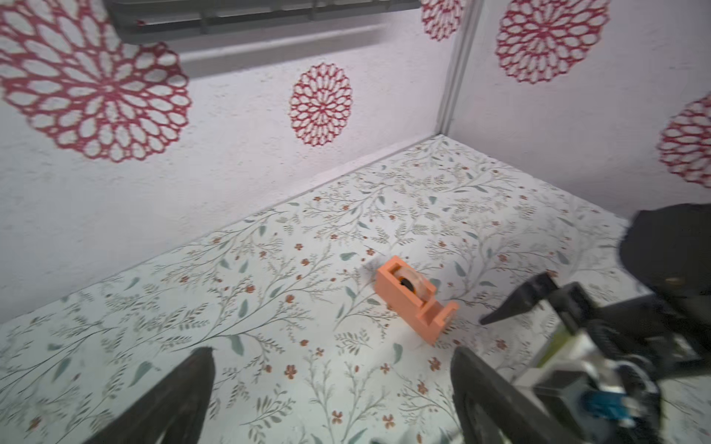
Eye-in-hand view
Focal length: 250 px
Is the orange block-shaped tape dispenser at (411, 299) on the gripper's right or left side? right
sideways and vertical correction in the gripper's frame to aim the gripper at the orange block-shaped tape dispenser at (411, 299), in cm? right: 10 / down: 16
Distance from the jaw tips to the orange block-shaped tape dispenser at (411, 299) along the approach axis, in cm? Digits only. 20
